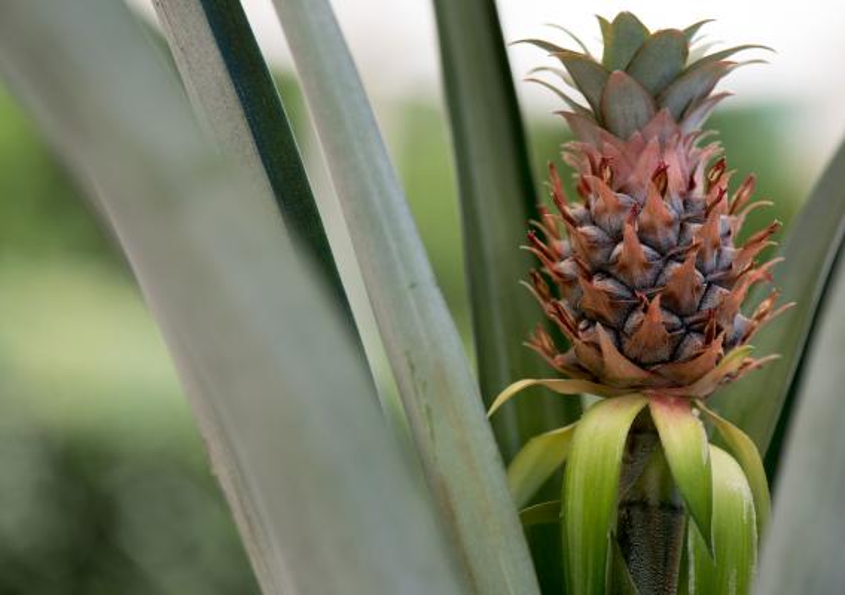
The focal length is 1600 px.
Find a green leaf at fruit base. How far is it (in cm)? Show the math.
Location: (686, 455)
Opposite edges: (668, 397), (708, 539)
Size in the image = sqrt((708 - 668)^2 + (539 - 397)^2) = 148 px
Physical size: about 5.7 cm
Distance from the camera = focal length * physical size / size in the image = 1600 * 5.7 / 148 = 61.6 cm
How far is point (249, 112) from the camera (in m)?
0.64
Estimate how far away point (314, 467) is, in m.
0.45
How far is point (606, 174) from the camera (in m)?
0.67
